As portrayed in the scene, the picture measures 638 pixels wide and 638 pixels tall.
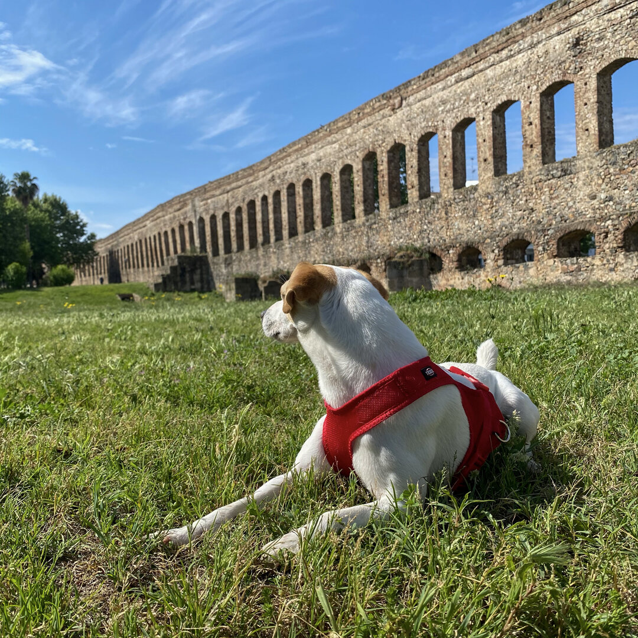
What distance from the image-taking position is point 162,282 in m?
26.2

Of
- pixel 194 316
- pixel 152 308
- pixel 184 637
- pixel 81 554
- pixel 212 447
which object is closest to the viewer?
pixel 184 637

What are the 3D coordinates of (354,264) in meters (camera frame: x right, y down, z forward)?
(1.55, -2.38, 21.88)

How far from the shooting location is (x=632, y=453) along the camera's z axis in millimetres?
2273

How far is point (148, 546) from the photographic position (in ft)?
5.80

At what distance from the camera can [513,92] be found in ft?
50.3

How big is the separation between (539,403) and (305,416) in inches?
56.7

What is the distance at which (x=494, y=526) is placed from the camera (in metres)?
1.89

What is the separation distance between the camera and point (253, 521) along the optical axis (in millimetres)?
1922

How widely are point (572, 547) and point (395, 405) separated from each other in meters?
0.74

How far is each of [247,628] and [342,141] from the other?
73.8 feet

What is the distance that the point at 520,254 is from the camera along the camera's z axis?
54.3 feet

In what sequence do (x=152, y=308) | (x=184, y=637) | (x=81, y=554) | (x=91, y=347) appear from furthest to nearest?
1. (x=152, y=308)
2. (x=91, y=347)
3. (x=81, y=554)
4. (x=184, y=637)

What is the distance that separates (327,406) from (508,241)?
1542 cm

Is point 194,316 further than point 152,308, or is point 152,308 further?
point 152,308

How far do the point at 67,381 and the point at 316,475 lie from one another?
266 centimetres

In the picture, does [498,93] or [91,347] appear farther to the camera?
[498,93]

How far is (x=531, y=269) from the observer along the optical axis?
608 inches

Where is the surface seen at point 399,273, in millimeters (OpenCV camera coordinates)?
(2551, -1448, 15914)

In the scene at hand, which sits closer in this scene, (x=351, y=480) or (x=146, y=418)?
(x=351, y=480)

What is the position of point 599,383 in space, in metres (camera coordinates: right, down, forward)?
(1.82, 0.42, 3.26)

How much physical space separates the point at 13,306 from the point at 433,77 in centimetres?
1800

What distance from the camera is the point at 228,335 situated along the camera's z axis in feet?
20.6
